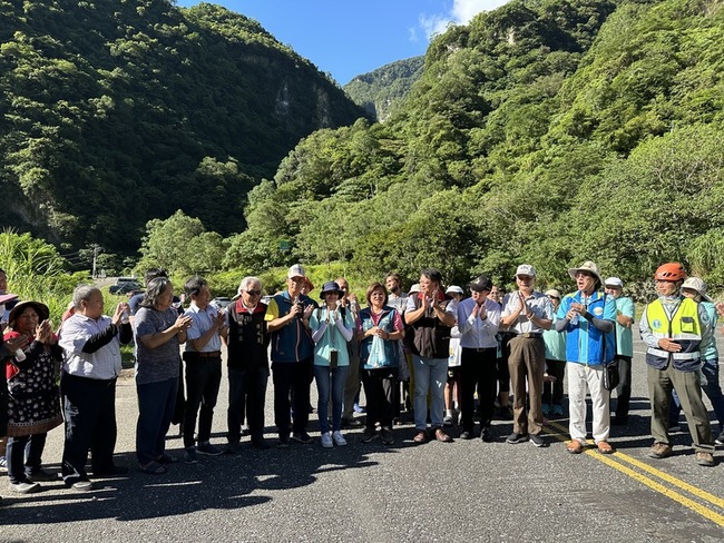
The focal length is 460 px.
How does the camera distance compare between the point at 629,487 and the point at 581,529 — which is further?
the point at 629,487

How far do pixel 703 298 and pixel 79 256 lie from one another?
2920 inches

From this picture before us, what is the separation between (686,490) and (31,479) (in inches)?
224

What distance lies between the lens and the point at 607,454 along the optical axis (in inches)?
184

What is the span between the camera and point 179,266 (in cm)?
4781

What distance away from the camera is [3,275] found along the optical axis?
523cm

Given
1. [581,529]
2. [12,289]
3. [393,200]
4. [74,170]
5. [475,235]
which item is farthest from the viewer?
[74,170]

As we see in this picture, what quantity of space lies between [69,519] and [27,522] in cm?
29

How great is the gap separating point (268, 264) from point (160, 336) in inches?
1960

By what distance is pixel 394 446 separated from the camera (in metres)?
5.10

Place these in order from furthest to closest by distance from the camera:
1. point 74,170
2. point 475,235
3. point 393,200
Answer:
point 74,170, point 393,200, point 475,235

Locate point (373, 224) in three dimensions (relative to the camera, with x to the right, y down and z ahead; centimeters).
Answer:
(126, -511, 4969)

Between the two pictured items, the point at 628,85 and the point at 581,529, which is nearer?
the point at 581,529

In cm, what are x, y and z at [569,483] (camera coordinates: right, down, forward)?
(180, 183, 397)

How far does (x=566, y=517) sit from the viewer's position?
3334mm

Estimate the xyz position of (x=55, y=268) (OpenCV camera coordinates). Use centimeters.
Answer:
(-937, -8, 1404)

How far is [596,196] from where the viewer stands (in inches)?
1165

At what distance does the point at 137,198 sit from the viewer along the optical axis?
3147 inches

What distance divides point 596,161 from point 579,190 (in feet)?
25.1

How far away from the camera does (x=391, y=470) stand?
173 inches

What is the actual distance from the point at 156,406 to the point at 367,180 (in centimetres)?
7570

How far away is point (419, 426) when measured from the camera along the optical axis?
528cm

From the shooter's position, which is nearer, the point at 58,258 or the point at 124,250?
the point at 58,258
